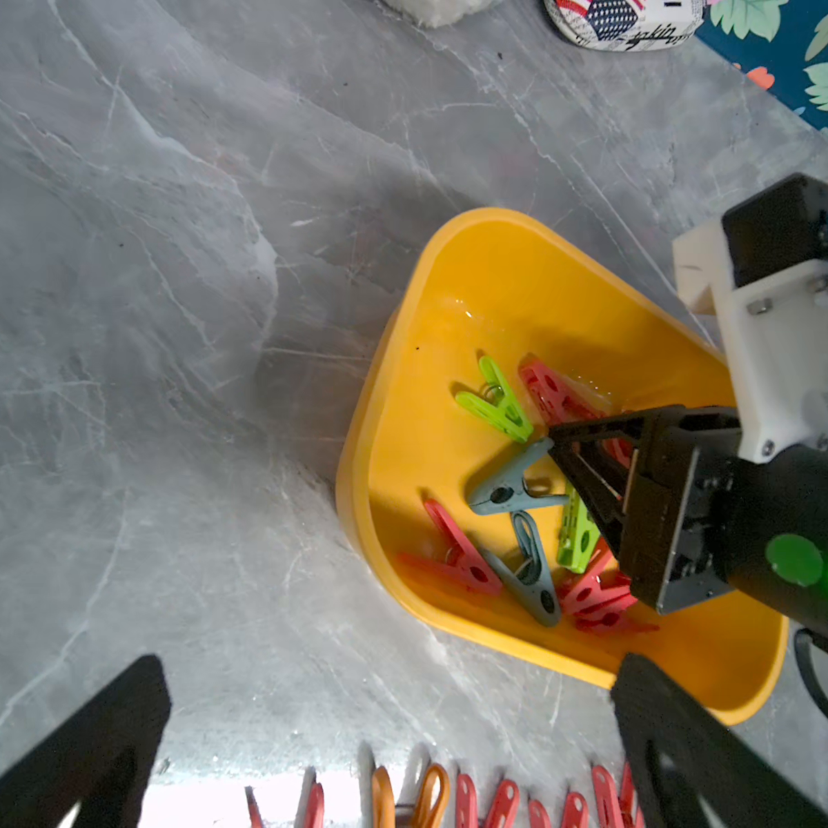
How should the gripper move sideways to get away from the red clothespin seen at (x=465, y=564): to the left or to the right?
Left
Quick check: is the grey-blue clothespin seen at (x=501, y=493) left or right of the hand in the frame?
Right
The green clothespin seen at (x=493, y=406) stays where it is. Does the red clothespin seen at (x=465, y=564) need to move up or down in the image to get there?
Up
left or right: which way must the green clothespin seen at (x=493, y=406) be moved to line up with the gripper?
Left
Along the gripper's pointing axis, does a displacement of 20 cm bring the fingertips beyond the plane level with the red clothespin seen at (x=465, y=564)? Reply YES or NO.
YES
